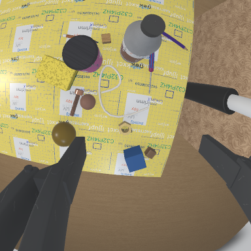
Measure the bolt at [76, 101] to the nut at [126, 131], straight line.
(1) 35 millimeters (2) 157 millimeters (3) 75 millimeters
(2)
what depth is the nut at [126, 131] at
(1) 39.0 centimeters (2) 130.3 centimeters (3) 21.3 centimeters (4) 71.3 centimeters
(1)
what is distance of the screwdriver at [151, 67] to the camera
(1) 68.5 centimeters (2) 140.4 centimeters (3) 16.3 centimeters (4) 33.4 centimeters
(4)
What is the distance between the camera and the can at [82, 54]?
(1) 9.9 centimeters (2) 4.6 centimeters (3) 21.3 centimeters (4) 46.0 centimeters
(3)
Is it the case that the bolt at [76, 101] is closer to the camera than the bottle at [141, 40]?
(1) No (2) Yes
(1)
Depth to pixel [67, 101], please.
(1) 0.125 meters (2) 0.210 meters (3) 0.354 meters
(3)
